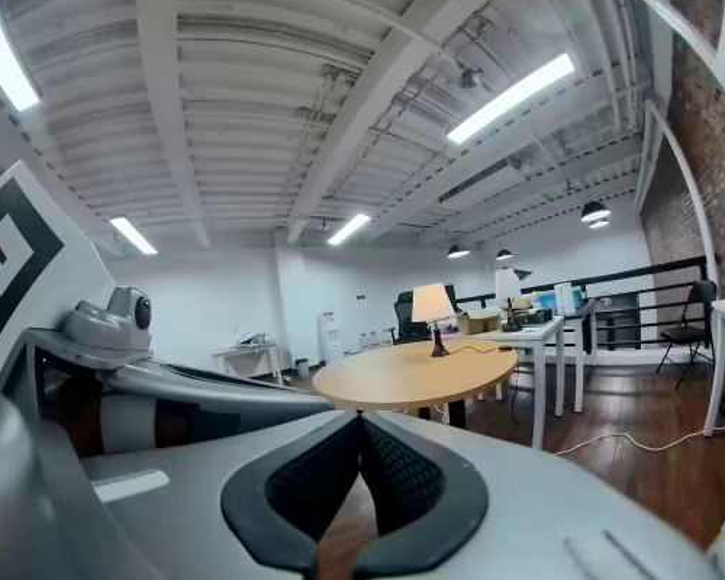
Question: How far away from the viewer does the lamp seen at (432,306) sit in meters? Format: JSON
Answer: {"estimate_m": 1.02}

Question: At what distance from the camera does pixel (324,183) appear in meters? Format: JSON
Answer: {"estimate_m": 2.54}

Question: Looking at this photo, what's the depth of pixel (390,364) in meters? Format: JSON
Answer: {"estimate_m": 1.08}

